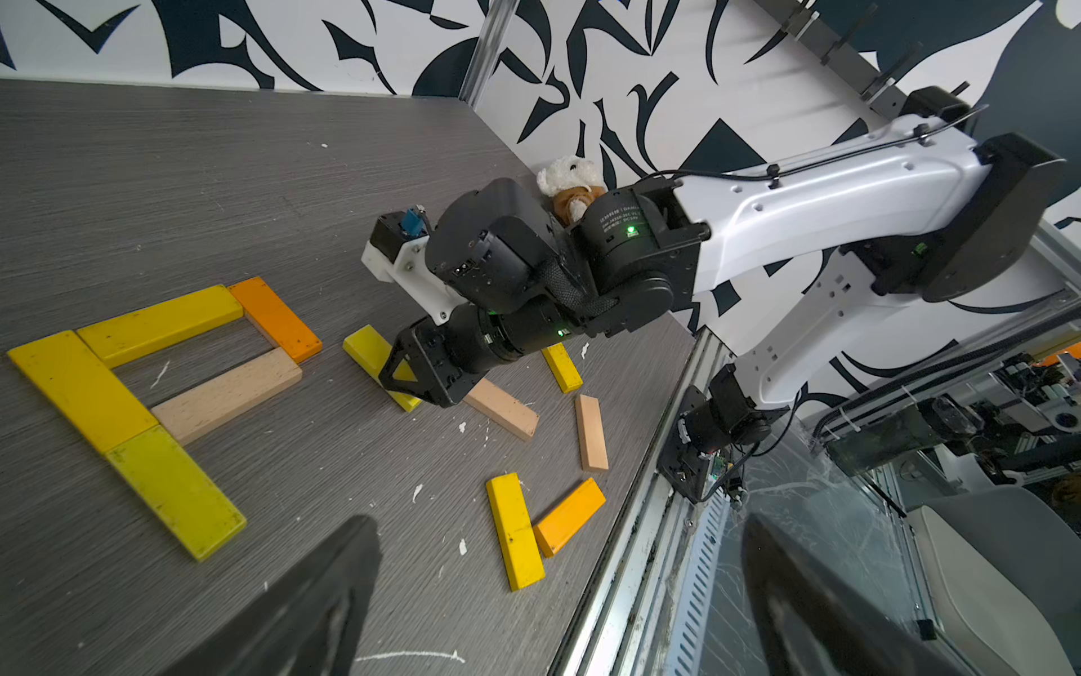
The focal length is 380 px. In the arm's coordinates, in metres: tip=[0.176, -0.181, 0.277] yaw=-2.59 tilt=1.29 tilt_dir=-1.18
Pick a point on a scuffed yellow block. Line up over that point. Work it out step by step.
Scuffed yellow block: at (523, 564)
Where the gripper would land: (364, 657)
Error right in the image ≈ 0.114 m
Error up in the image ≈ 0.064 m
Image right, in the arm's axes = (cos(yaw), sin(yaw)) = (cos(-2.59), sin(-2.59)) = (-0.852, -0.524)
Image up, in the arm's axes = (-sin(yaw), cos(yaw)) = (0.524, -0.852)
Move = error right × image right + error up × image up = 0.114 × (-0.852, -0.524) + 0.064 × (0.524, -0.852) = (-0.064, -0.114) m
New position = tip + move = (0.176, -0.181) + (-0.064, -0.114) = (0.112, -0.295) m
Length of the move = √((-0.064)² + (-0.114)²) = 0.131 m
Lined up before moving (within 0.02 m)? 0.131 ≥ 0.02, so no
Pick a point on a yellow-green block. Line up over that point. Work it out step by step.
Yellow-green block: at (159, 470)
Where the gripper would land: (364, 657)
Error right in the image ≈ -0.158 m
Error up in the image ≈ 0.079 m
Image right, in the arm's axes = (cos(yaw), sin(yaw)) = (cos(-2.59), sin(-2.59)) = (-0.852, -0.524)
Image up, in the arm's axes = (-sin(yaw), cos(yaw)) = (0.524, -0.852)
Move = error right × image right + error up × image up = -0.158 × (-0.852, -0.524) + 0.079 × (0.524, -0.852) = (0.176, 0.015) m
New position = tip + move = (0.176, -0.181) + (0.176, 0.015) = (0.352, -0.166) m
Length of the move = √(0.176² + 0.015²) = 0.177 m
Lined up before moving (within 0.02 m)? 0.177 ≥ 0.02, so no
